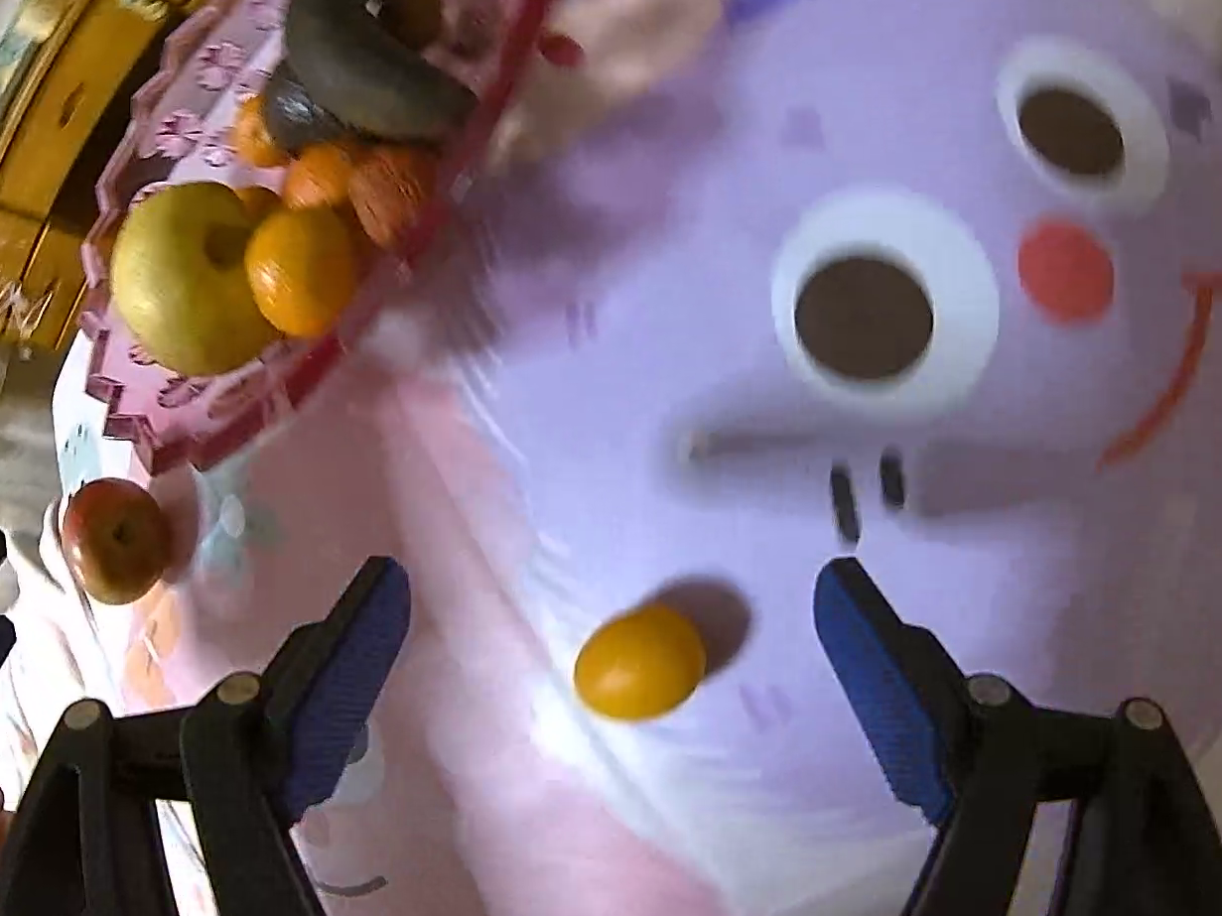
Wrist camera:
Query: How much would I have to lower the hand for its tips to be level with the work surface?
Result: About 46 millimetres.
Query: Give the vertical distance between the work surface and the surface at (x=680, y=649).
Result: About 22 millimetres.
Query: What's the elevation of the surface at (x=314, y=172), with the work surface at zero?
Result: About 52 millimetres.
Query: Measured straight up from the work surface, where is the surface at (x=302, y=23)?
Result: About 78 millimetres.
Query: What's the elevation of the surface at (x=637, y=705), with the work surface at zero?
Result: About 24 millimetres.
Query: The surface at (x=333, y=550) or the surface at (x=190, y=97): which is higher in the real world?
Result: The surface at (x=190, y=97).
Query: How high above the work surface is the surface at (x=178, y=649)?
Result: About 0 millimetres.
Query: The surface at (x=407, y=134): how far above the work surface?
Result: About 51 millimetres.
